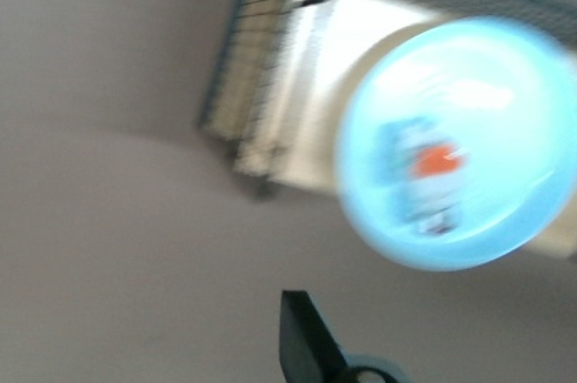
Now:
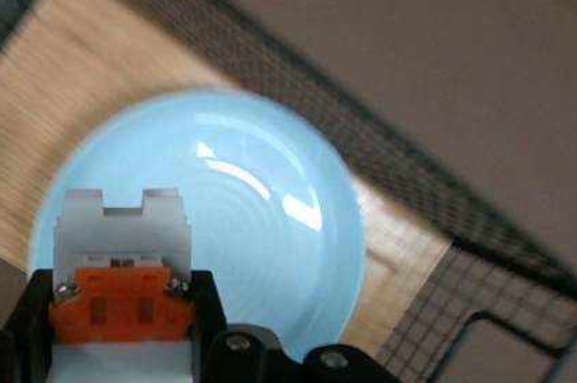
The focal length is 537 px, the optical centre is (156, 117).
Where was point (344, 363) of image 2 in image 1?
on the gripper
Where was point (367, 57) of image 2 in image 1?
out of view
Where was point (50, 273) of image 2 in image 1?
on the gripper
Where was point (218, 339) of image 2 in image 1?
on the gripper
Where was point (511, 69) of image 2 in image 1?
out of view
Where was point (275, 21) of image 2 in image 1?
out of view
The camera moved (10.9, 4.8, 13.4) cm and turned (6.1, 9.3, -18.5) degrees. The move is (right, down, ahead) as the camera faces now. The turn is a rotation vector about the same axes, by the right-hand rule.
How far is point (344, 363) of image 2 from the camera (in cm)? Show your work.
Same point in image 1: it moves with the camera, so can't triangulate
Estimated depth ≈ 10.8 cm
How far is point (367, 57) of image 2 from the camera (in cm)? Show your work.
Same point in image 1: out of view, so can't triangulate
Estimated depth ≈ 47.2 cm
